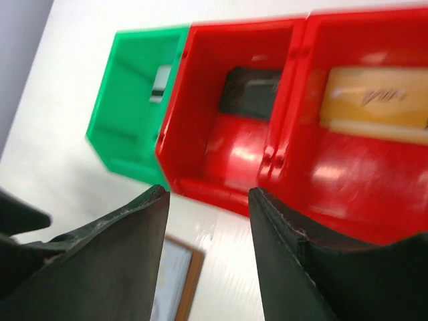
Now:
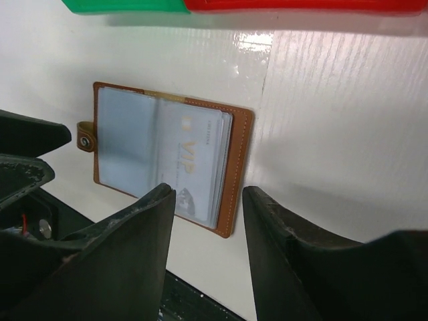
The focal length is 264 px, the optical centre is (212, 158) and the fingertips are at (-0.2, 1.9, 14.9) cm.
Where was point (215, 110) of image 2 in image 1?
[182, 248]
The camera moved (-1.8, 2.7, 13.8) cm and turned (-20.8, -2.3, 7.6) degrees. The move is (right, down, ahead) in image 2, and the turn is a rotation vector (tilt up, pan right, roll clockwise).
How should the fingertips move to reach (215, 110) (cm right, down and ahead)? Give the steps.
Match in image 1: (182, 248)
Lens distortion: small
With the camera's turn undone = (182, 248) rotated by (20.8, 2.3, -7.6) degrees = (199, 151)
Parallax in y = 151 - 110 = 41 px
Pixels from centre = 151 - 158 = -7 px
Depth = (focal length × move down - pixels from centre × move ahead) / parallax = (264 × 2.7 - (-7) × 13.8) / 41 = (712.8 - (-96.6)) / 41 = 809.4 / 41 = 19.7 cm
Right of the camera = (x - centre x) × depth / focal length = (215 - 212) × 19.7 / 264 = 0.2 cm
Down from the camera = (y - centre y) × depth / focal length = (110 - 158) × 19.7 / 264 = -3.6 cm
From the fingertips = (right, down, depth) - fingertips = (0.2, -3.6, 19.7) - (-0.2, 1.9, 14.9) = (0.4, -5.5, 4.8) cm
Is that point where the fingertips would close? no
